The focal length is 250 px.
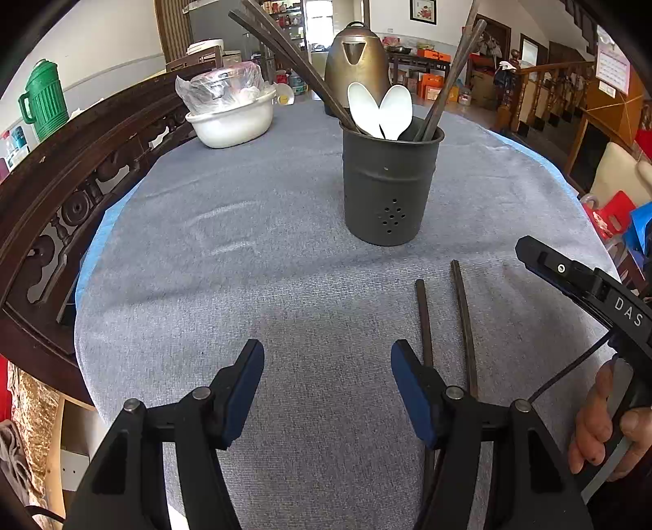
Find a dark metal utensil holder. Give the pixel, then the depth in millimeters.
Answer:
(389, 188), 169 millimeters

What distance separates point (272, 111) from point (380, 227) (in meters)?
0.380

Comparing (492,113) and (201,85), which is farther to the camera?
(492,113)

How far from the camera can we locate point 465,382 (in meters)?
0.141

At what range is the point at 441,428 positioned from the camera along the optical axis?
62 millimetres

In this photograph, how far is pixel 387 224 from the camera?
0.196 metres

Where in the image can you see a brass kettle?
[357, 61]

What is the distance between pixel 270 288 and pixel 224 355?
0.064 meters

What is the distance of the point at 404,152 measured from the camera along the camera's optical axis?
144 millimetres

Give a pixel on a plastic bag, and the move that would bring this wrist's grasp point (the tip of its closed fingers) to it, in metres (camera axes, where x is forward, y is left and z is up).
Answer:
[223,88], offset (0.172, 0.170, 0.354)

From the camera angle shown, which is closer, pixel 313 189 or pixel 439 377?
pixel 439 377

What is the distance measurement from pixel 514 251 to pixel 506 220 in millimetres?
55

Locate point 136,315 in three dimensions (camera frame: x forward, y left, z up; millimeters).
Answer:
(185, 177, -34)

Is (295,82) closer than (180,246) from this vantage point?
No

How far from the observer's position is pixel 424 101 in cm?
284.0

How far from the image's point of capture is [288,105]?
55.7 centimetres

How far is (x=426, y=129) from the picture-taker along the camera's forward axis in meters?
0.163

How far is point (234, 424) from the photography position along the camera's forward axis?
69 mm

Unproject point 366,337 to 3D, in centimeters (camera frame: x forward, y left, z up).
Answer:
(16.8, -2.8, -4.0)

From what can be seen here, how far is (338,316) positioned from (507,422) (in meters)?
0.134
